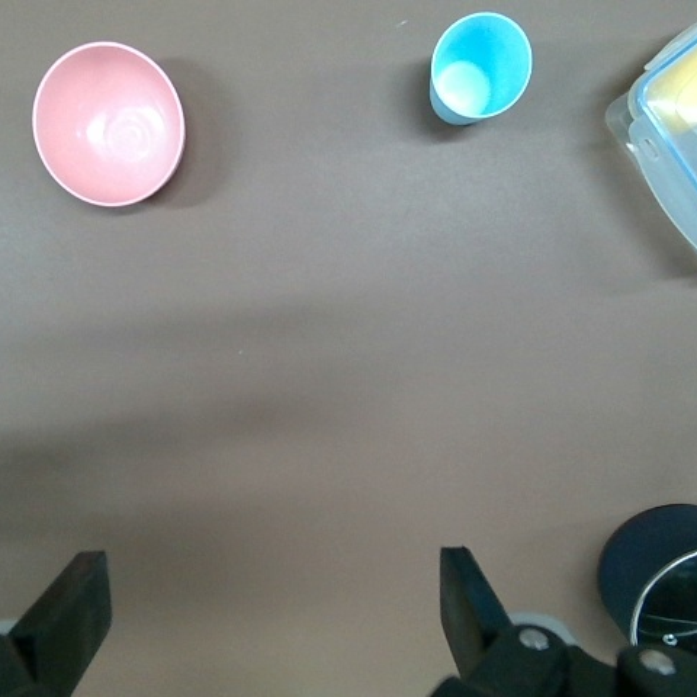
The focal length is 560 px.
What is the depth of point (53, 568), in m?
0.624
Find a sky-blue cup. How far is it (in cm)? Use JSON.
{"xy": [482, 57], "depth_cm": 48.5}
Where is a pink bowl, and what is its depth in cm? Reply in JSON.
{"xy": [109, 119], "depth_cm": 52.0}
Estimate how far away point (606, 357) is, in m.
0.539
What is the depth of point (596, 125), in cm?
50.1
